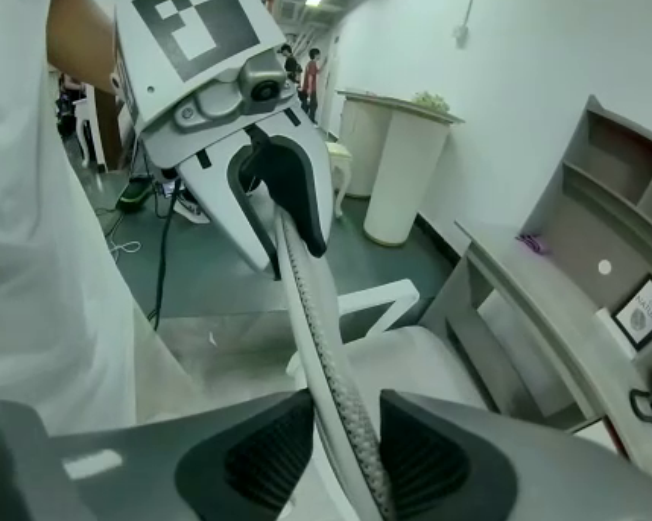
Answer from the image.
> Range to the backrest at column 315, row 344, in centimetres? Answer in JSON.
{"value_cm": 10.7}
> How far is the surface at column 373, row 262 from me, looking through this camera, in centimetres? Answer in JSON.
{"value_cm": 118.8}
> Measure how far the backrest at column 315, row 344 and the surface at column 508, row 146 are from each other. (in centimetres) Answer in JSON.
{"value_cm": 126.7}
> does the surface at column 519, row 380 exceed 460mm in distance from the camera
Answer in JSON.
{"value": true}
